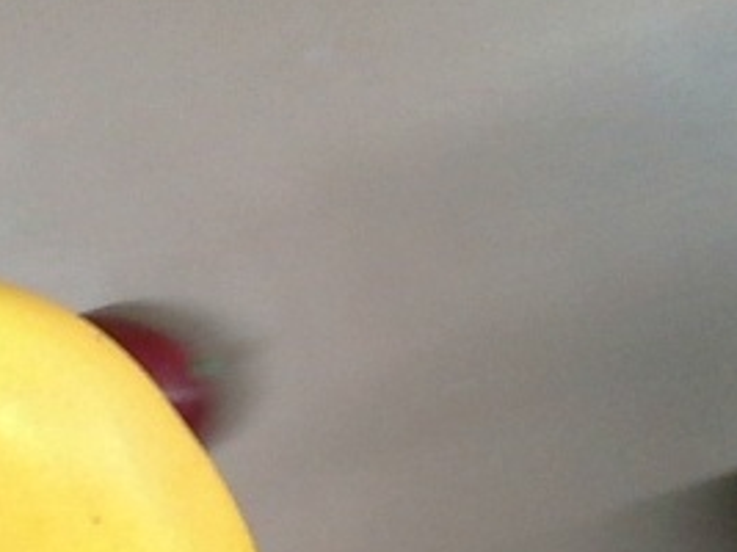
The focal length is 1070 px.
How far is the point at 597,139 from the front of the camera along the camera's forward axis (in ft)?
1.264

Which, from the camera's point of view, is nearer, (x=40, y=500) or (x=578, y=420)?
(x=40, y=500)

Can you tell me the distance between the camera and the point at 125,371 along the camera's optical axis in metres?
0.120

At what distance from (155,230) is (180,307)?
28 millimetres

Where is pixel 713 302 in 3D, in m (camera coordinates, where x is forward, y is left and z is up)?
(0.391, -0.117, -0.010)

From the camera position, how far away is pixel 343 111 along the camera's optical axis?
1.237 feet

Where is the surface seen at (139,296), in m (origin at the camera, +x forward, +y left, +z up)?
(0.373, 0.081, -0.007)

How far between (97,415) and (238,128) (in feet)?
0.888

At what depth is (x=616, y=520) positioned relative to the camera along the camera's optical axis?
391 millimetres

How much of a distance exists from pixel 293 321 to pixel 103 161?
8.7 cm

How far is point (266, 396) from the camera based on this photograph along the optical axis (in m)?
0.378

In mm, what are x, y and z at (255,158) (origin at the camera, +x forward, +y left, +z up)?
(375, 40, 40)

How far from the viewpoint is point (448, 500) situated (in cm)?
38.5

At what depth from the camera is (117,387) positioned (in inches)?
4.57

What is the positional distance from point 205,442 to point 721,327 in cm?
18.4

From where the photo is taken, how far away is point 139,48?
371mm

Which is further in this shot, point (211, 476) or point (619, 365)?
point (619, 365)

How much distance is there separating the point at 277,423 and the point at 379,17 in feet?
0.470

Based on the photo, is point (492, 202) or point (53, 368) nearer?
point (53, 368)

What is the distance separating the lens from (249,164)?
0.375m
